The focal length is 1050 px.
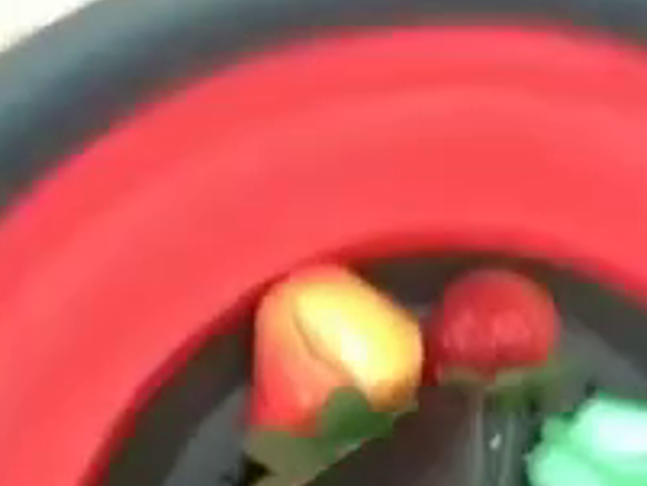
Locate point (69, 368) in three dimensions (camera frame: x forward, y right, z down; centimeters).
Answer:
(16.7, -3.7, 1.9)

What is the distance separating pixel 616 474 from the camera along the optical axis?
0.183 metres

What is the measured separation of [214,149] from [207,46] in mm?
20

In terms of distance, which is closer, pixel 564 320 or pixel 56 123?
pixel 56 123

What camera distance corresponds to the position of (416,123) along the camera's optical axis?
6.57 inches

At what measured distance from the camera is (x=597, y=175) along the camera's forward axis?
0.172 metres

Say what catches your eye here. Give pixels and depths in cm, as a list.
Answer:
- strawberry [490,323]: 18.9 cm

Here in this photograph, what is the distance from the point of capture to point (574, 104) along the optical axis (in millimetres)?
162

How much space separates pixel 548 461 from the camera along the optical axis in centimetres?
18.8

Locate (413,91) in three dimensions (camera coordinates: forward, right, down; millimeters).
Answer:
(162, 14, -23)

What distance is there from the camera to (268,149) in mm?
164

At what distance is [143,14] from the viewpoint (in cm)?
13.9

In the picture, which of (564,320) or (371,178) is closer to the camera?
(371,178)

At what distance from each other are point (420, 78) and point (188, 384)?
7.1 cm

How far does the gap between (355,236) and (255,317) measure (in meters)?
0.023

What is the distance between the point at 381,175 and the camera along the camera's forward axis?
0.573 ft

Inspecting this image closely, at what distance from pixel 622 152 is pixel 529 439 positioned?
5.7 cm

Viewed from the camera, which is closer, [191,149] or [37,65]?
[37,65]
